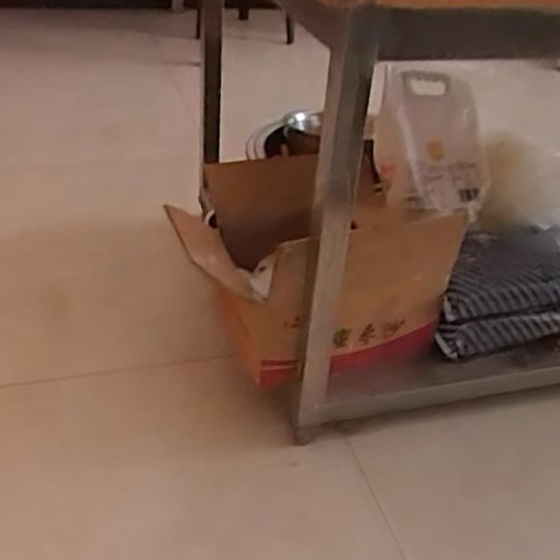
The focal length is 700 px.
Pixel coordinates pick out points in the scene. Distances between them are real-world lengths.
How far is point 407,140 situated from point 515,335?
0.344 metres

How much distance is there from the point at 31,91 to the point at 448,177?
1.243 metres

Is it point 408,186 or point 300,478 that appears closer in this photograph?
point 300,478

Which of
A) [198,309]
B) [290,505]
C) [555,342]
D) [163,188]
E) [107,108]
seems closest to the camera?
[290,505]

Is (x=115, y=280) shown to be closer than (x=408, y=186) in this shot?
No

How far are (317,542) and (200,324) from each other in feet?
2.014

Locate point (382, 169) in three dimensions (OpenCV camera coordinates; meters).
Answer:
(0.165, -0.178, 1.127)

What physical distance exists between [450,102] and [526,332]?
0.390 meters

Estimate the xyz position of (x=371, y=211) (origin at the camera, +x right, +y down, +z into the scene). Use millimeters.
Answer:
(148, -110, 1122)

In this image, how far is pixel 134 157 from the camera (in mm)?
1739

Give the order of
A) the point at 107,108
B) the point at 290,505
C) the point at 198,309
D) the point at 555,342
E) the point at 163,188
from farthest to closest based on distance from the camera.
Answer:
the point at 107,108 > the point at 163,188 > the point at 198,309 > the point at 555,342 > the point at 290,505

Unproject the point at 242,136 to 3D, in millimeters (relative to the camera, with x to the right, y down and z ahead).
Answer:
(-123, -468, 2275)

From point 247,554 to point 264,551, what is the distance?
0.78 inches

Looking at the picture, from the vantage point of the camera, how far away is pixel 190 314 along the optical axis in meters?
1.402

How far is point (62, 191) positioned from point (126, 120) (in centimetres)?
30.5

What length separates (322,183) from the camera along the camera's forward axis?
772 mm

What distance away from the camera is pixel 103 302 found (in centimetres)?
147.4

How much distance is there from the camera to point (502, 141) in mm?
1165

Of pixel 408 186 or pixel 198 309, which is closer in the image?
pixel 408 186

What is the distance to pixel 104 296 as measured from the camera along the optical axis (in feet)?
4.872

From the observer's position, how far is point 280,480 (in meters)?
0.904

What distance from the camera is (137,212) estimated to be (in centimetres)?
160.8

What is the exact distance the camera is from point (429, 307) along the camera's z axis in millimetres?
975
